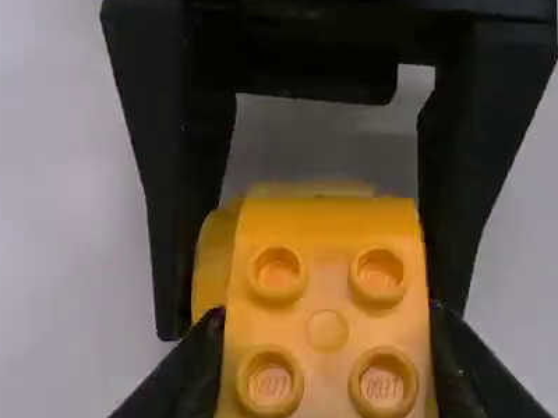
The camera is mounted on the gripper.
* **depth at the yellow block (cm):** 9
